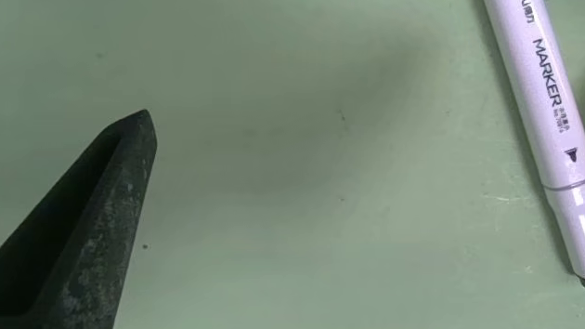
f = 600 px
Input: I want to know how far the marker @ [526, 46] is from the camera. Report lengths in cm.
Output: Approximately 17.7 cm
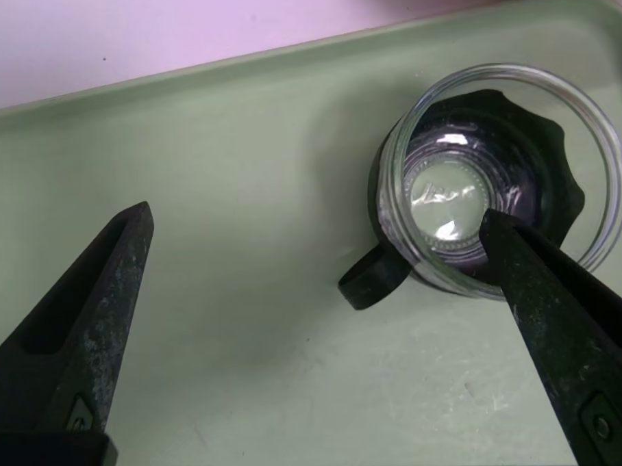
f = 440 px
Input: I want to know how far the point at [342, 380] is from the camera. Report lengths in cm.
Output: Approximately 18.0 cm
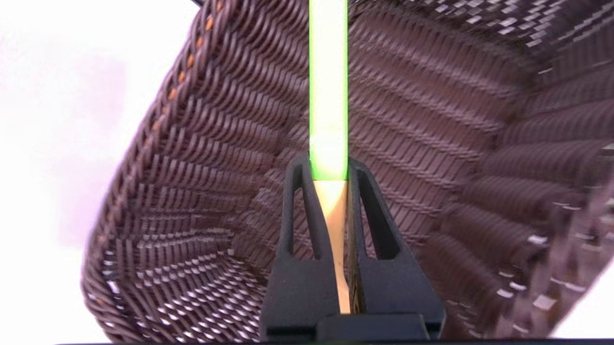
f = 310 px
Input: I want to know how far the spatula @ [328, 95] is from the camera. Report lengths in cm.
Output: Approximately 11.5 cm
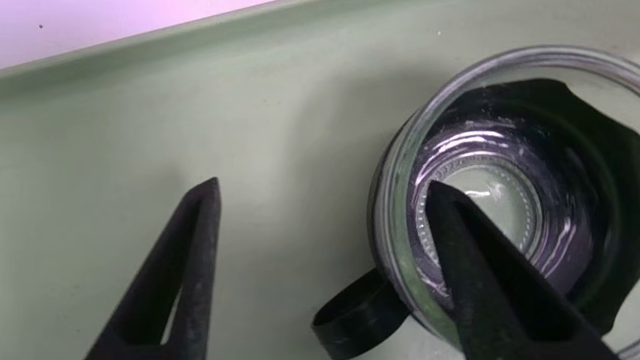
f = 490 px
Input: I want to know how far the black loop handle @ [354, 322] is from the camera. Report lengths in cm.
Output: Approximately 12.2 cm
